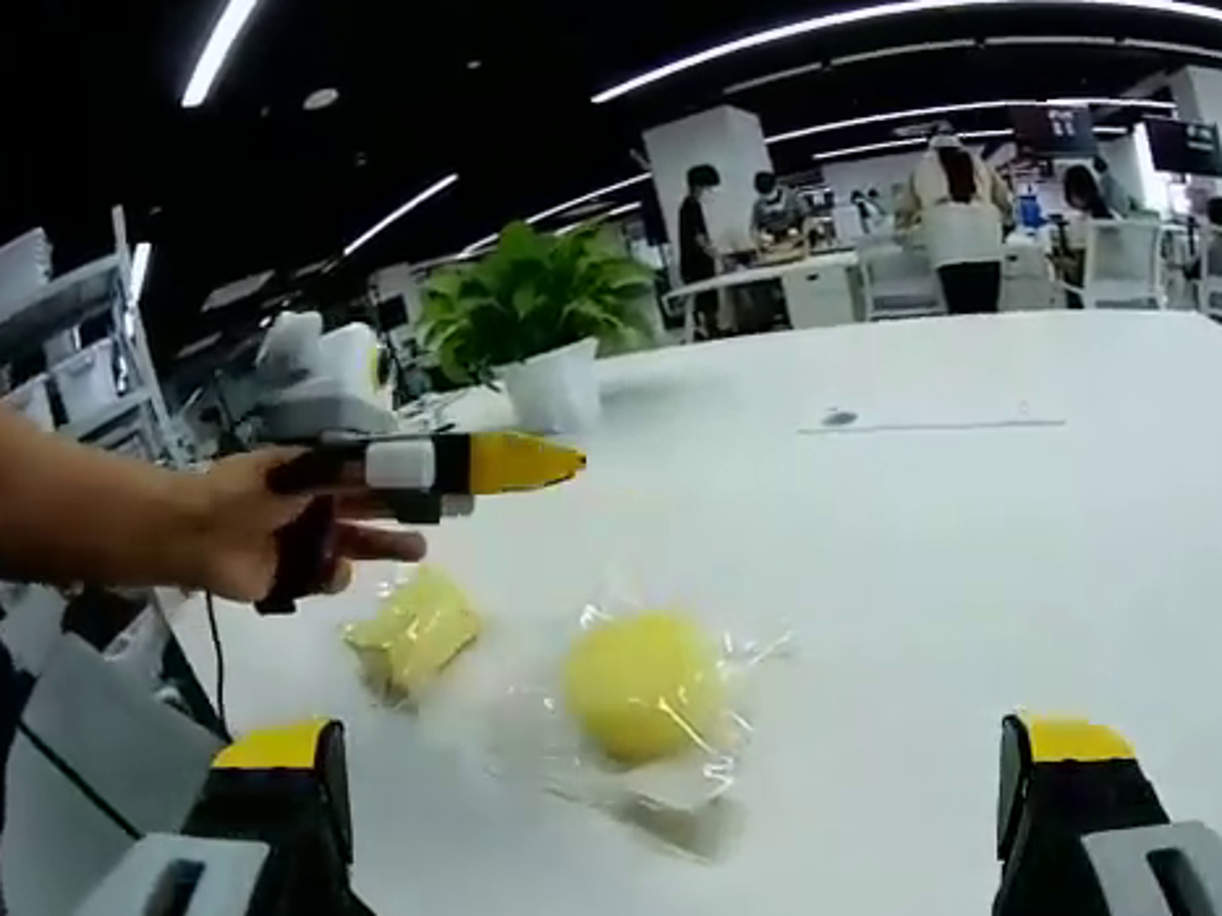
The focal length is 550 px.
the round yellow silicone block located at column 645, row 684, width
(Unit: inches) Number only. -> 3.0
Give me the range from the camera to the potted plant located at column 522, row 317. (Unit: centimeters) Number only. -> 74.0
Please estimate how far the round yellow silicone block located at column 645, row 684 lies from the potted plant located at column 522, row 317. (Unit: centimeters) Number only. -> 63.0
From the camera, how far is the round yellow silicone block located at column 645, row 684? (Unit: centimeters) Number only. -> 24.4
